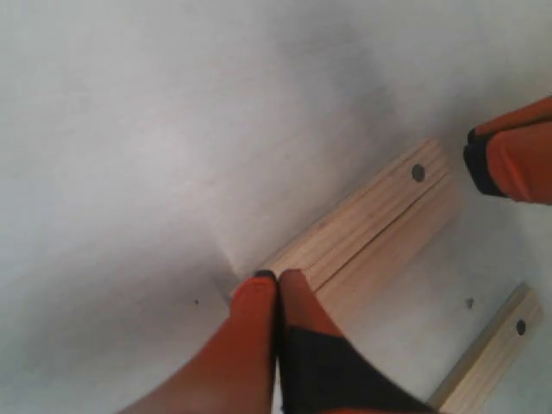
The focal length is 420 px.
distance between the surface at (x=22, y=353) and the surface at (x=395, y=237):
130 millimetres.
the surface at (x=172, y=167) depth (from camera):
142 millimetres.
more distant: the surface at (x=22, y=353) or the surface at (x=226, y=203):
The surface at (x=226, y=203).
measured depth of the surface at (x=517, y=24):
235 millimetres.
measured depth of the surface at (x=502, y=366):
201 millimetres.
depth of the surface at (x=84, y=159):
130 millimetres.
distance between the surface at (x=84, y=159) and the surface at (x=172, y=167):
27 millimetres.
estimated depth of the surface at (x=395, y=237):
168 millimetres.
